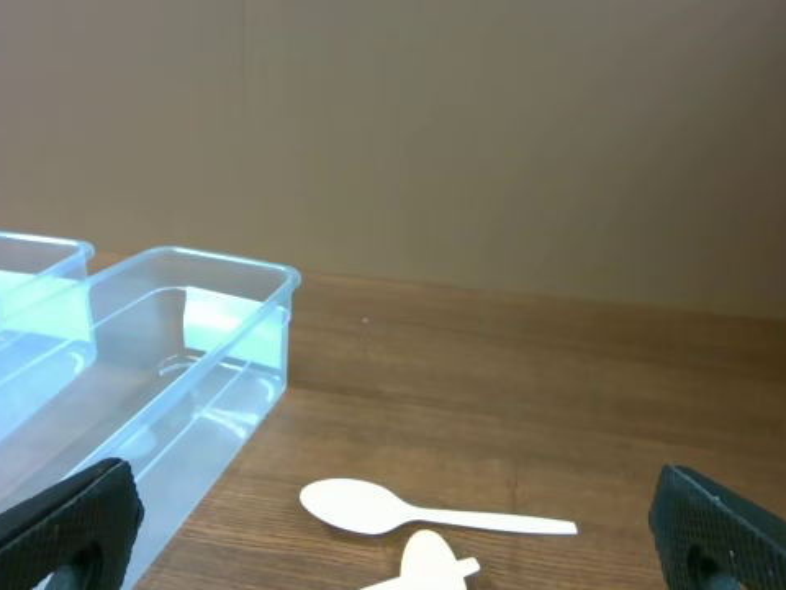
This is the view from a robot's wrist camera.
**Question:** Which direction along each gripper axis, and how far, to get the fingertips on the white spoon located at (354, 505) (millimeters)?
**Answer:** Left 25 mm, down 171 mm and forward 159 mm.

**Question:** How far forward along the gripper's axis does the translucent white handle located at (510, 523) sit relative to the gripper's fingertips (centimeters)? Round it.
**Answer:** 16 cm.

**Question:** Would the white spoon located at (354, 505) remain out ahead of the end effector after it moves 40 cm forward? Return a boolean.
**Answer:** False

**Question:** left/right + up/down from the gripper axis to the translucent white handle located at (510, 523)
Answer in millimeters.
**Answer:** Right 69 mm and down 190 mm.

